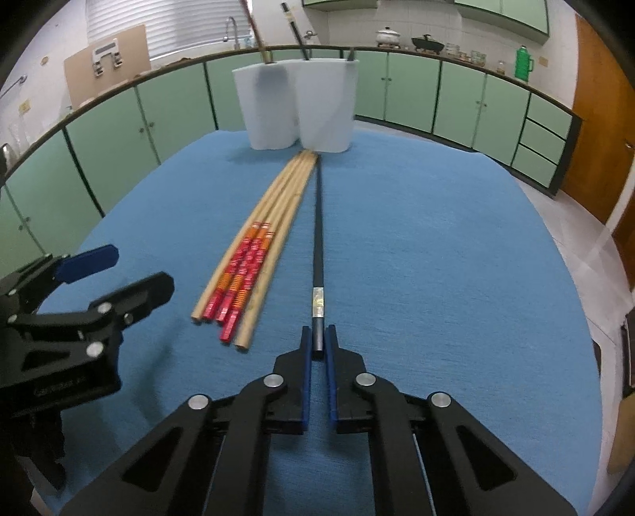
Compute the depth of the blue mat near <436, 258> in camera coordinates.
around 15.7 cm
Range to the black chopstick near <317, 238>?
around 17.1 cm
Is it the spot at pixel <215, 332> or the spot at pixel <237, 102> that's closer to the camera?
the spot at pixel <215, 332>
